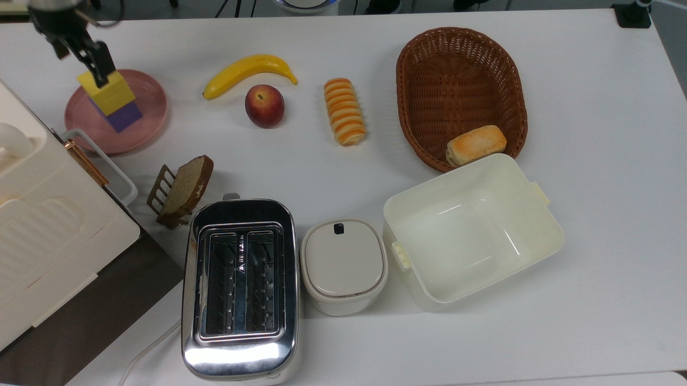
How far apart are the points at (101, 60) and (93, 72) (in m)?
0.04
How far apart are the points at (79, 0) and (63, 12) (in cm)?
3.0
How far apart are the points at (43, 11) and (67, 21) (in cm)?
3.2
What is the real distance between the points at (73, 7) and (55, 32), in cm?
4.6
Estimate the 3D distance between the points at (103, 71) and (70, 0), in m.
0.12
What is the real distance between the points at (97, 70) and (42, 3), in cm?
12.5
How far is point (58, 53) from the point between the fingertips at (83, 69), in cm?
4.6
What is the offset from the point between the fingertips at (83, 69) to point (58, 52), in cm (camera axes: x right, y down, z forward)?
-3.7, -2.6, -1.1
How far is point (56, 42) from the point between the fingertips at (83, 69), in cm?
5.7
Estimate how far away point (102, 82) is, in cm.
79.1
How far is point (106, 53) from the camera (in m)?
0.74
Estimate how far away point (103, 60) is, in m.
0.74
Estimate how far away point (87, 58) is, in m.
0.75
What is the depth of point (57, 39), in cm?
79.0
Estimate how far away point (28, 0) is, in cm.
64.4
